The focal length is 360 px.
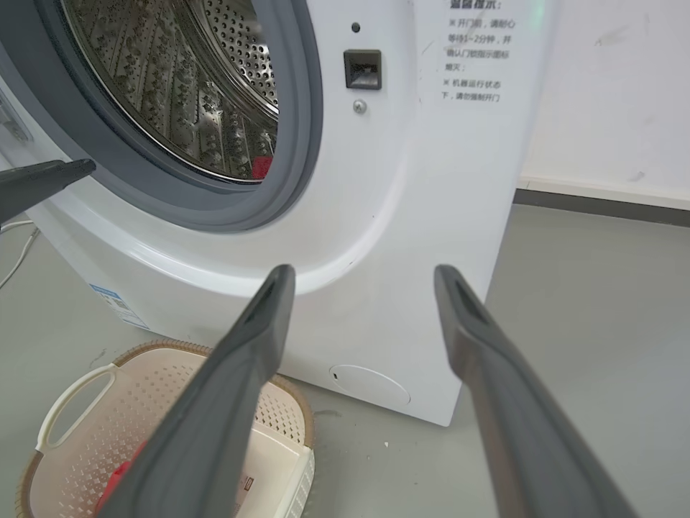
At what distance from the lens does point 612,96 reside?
2.094 feet

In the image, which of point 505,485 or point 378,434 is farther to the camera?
point 378,434

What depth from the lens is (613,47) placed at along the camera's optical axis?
1.927ft

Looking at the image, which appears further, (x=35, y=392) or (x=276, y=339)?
(x=35, y=392)

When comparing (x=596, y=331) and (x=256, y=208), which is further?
(x=596, y=331)

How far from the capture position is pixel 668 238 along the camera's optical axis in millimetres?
724

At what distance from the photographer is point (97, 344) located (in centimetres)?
69.3

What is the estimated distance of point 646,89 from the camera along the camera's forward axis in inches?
23.86

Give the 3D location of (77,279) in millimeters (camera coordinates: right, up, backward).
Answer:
(-634, -48, -842)

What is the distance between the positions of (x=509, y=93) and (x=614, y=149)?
724 mm

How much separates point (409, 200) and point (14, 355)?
878mm

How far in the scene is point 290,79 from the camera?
22.9 cm

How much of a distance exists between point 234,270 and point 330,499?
0.33 metres

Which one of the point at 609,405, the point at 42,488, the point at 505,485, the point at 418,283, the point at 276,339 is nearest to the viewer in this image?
the point at 505,485

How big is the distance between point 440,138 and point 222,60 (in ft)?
2.05

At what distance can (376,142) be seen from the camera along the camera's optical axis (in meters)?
0.24

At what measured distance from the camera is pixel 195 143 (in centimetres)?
60.3

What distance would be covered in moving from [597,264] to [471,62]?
71.3cm

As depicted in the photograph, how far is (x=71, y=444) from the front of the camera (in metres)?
0.43

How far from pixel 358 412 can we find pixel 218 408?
0.53 metres

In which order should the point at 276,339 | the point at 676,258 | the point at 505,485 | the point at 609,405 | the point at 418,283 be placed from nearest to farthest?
the point at 505,485 → the point at 276,339 → the point at 418,283 → the point at 609,405 → the point at 676,258

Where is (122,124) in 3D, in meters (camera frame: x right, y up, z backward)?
(-0.270, 0.163, -0.427)

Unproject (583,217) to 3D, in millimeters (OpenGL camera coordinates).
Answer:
(565, 99, -804)
